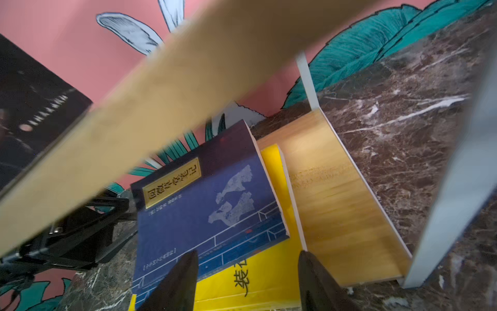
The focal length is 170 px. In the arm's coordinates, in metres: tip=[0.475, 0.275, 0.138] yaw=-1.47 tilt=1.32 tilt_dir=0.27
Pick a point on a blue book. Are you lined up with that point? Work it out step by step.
Blue book: at (207, 205)
Where the gripper would land, going straight down: (285, 283)
Error right in the image ≈ -0.066 m
Error up in the image ≈ 0.072 m
Image right, in the arm's axes = (cos(yaw), sin(yaw)) = (cos(-1.47), sin(-1.47)) = (0.101, -0.995)
Image up, in the arm's axes = (-sin(yaw), cos(yaw)) = (0.995, 0.101)
Move = error right × image right + error up × image up = -0.066 × (0.101, -0.995) + 0.072 × (0.995, 0.101) = (0.065, 0.073) m
New position = tip + move = (0.475, 0.275) + (0.065, 0.073) = (0.540, 0.348) m
Distance to move = √(0.065² + 0.073²) = 0.098 m
Lined up (within 0.02 m)? 0.098 ≥ 0.02, so no
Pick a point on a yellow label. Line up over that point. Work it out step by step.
Yellow label: at (171, 183)
Where the gripper would land, going straight down: (285, 283)
Error right in the image ≈ -0.127 m
Error up in the image ≈ 0.118 m
Image right, in the arm's axes = (cos(yaw), sin(yaw)) = (cos(-1.47), sin(-1.47)) = (0.101, -0.995)
Image up, in the arm's axes = (-sin(yaw), cos(yaw)) = (0.995, 0.101)
Move = error right × image right + error up × image up = -0.127 × (0.101, -0.995) + 0.118 × (0.995, 0.101) = (0.105, 0.138) m
New position = tip + move = (0.475, 0.275) + (0.105, 0.138) = (0.580, 0.413) m
Distance to move = √(0.105² + 0.138²) = 0.173 m
Lined up before moving (within 0.02 m)? 0.173 ≥ 0.02, so no
